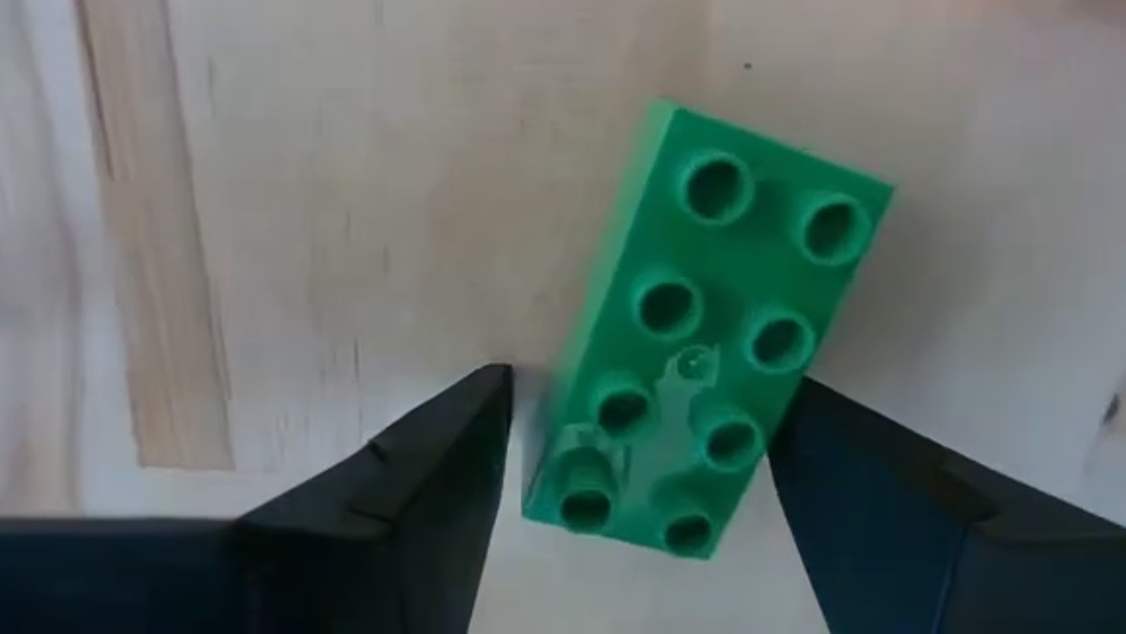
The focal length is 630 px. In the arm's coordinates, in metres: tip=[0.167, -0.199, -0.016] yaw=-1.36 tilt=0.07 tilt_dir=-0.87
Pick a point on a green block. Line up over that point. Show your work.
Green block: at (730, 303)
Spot straight below the gripper: (646, 399)
Offset right in the image ≈ 0.006 m
Offset up in the image ≈ 0.025 m
Image right, in the arm's axes = (cos(yaw), sin(yaw)) = (cos(-1.36), sin(-1.36)) = (0.209, -0.978)
Image up, in the arm's axes = (-sin(yaw), cos(yaw)) = (0.978, 0.209)
Move = offset right × image right + offset up × image up = 0.006 × (0.209, -0.978) + 0.025 × (0.978, 0.209) = (0.026, -0.001) m
Goal = tip + move = (0.167, -0.199) + (0.026, -0.001) = (0.193, -0.200) m
Distance to move = √(0.026² + (-0.001)²) = 0.026 m
Already lined up (within 0.02 m)? 0.026 ≥ 0.02, so no
